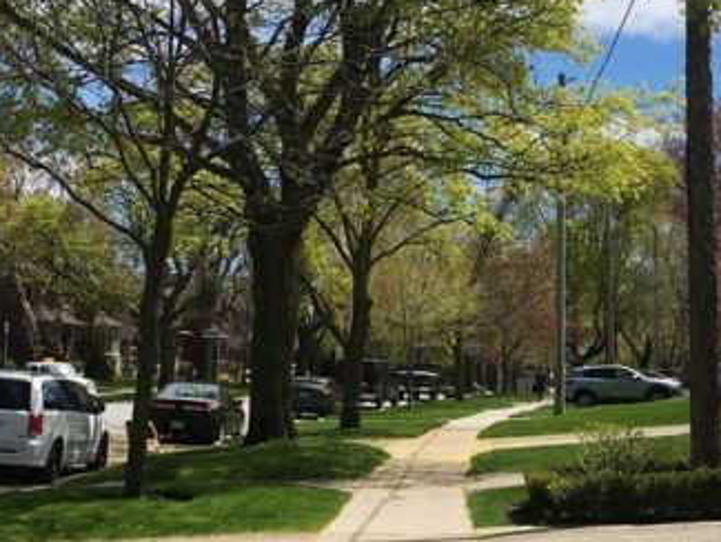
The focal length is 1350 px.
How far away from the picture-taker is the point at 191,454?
23.2 metres

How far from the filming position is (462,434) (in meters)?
34.2

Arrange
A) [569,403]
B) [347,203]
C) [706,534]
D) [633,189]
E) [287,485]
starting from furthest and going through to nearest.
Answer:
1. [569,403]
2. [347,203]
3. [633,189]
4. [287,485]
5. [706,534]

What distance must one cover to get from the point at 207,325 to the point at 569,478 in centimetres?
4686

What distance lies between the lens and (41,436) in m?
20.3

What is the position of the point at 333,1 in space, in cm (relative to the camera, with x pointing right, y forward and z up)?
(-35, 1791, 356)

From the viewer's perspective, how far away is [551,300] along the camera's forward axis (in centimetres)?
7228

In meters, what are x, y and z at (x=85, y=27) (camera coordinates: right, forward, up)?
(-3.16, 15.80, 2.80)

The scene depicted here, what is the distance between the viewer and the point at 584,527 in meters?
14.4

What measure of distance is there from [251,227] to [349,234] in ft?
33.8

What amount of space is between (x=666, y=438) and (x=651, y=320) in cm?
4946

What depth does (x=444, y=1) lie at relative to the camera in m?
19.3

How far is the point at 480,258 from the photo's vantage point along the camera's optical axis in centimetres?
5886

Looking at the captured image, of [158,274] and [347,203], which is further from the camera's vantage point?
[347,203]

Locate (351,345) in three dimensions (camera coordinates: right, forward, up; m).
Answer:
(-0.21, 32.91, -1.81)

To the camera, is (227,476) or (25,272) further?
(25,272)

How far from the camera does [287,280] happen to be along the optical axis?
24.8 metres

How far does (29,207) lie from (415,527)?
3646 centimetres

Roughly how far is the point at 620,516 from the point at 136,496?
5.84 metres

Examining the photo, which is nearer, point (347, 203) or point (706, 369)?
point (706, 369)

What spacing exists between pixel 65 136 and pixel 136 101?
275cm

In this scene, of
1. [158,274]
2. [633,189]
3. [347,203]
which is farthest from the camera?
[347,203]

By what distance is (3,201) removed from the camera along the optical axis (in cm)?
5139
